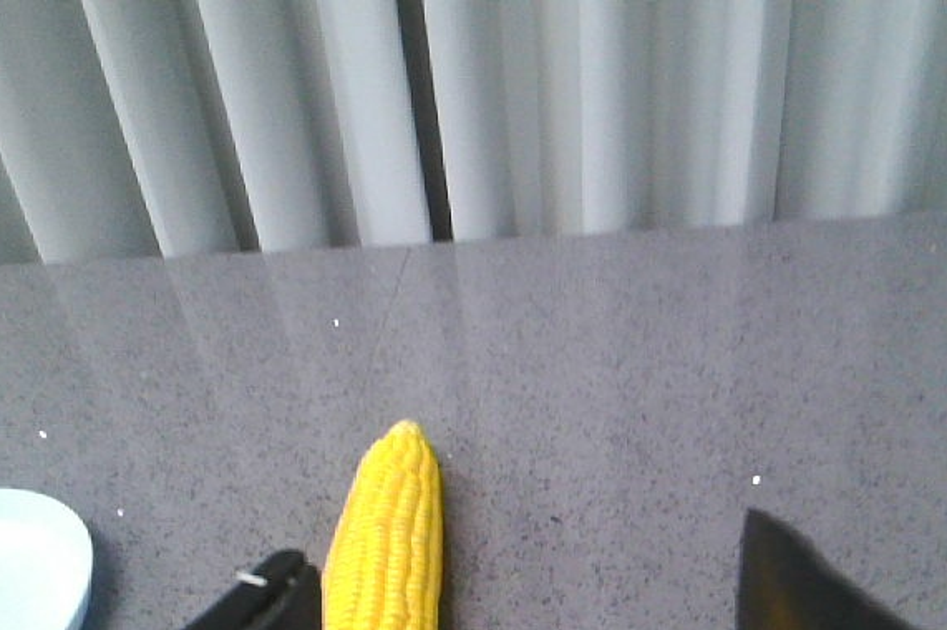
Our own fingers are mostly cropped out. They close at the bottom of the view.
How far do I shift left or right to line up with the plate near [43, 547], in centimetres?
About 23.6cm to the left.
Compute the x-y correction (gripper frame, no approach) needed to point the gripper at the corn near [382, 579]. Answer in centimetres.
It's 5.8cm to the left and 11.6cm down in the gripper's frame.
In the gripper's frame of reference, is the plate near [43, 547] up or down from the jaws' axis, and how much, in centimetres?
The gripper should go 14.7cm down.
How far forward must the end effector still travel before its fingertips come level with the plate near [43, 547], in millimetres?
The plate near [43, 547] is 247mm ahead.
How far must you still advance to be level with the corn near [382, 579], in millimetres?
175mm from the fingertips.
